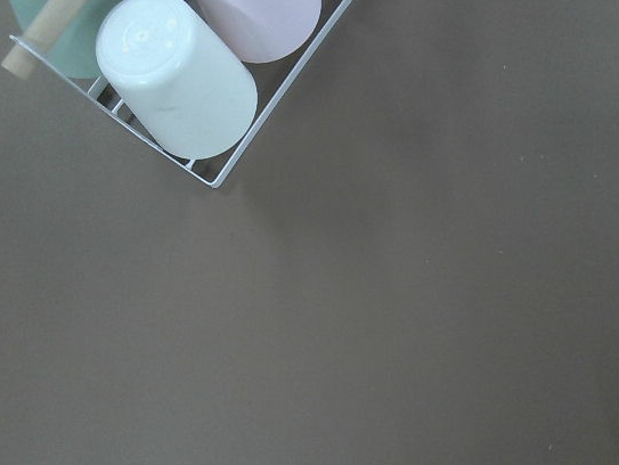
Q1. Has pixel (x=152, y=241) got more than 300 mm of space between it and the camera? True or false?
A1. True

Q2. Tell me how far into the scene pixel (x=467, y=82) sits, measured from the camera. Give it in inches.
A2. Pixel (x=467, y=82) appears at a camera distance of 16.5 in.

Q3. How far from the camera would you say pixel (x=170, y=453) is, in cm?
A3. Looking through the camera, pixel (x=170, y=453) is about 40.7 cm away.

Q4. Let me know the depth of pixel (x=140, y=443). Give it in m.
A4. In camera coordinates, pixel (x=140, y=443) has a depth of 0.409 m.

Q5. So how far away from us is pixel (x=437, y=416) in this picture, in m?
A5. From where the picture was taken, pixel (x=437, y=416) is about 0.395 m away.

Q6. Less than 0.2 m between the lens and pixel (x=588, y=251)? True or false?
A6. False

